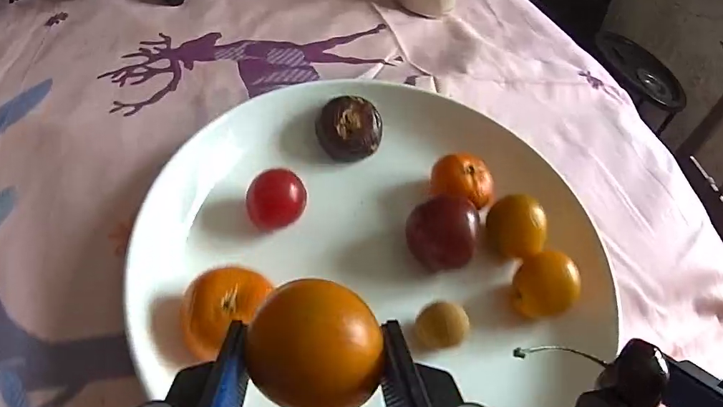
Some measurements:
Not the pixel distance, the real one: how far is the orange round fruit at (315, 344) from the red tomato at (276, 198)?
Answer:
12.5 cm
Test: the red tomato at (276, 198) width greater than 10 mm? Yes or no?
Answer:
yes
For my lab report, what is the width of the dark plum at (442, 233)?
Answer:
3.6 cm
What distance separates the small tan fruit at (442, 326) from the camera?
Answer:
19.1 cm
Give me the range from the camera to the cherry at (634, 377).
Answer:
10.8 cm
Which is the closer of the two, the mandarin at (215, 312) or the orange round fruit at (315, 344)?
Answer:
the orange round fruit
